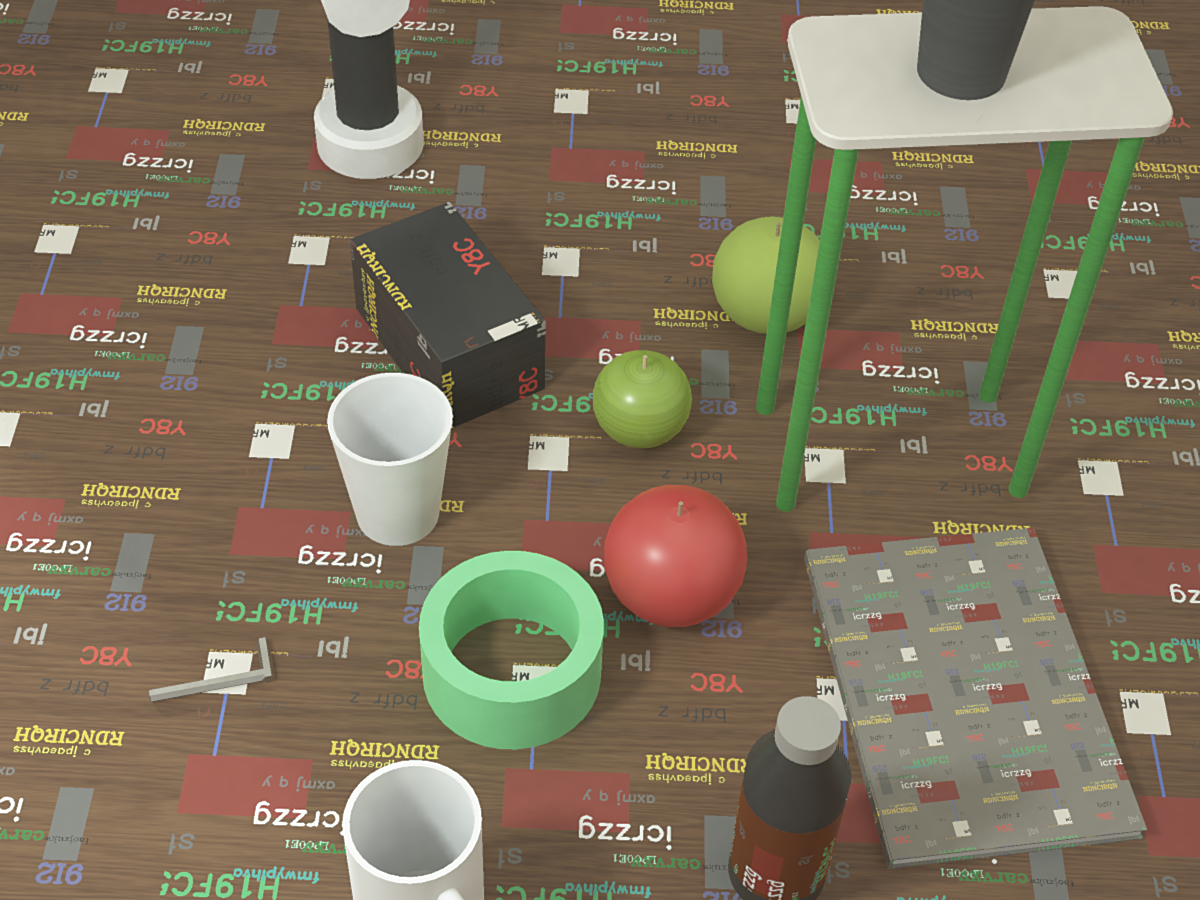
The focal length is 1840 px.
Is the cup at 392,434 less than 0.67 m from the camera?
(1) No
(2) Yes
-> (1) No
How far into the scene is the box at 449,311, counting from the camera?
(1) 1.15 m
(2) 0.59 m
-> (1) 1.15 m
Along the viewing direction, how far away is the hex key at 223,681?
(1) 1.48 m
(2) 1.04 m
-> (2) 1.04 m
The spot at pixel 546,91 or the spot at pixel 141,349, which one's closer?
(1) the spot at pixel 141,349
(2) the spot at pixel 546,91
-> (1) the spot at pixel 141,349
